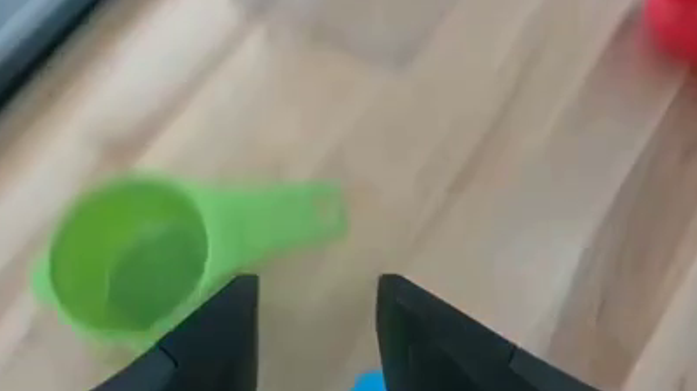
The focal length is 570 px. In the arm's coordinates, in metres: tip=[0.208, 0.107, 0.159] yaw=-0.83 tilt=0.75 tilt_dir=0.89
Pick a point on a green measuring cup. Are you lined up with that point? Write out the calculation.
Green measuring cup: at (159, 234)
Going straight down, the gripper lands at: (349, 383)
Gap right in the picture ≈ -0.098 m
Gap up in the picture ≈ 0.078 m
Picture right, in the arm's axes = (cos(yaw), sin(yaw)) = (cos(-0.83), sin(-0.83)) = (0.675, -0.738)
Picture up, in the arm's axes = (-sin(yaw), cos(yaw)) = (0.738, 0.675)
Move = gap right × picture right + gap up × picture up = -0.098 × (0.675, -0.738) + 0.078 × (0.738, 0.675) = (-0.009, 0.125) m
Target = tip + move = (0.208, 0.107) + (-0.009, 0.125) = (0.199, 0.232) m
Distance to move = √((-0.009)² + 0.125²) = 0.125 m
Lined up (within 0.02 m)? 0.125 ≥ 0.02, so no
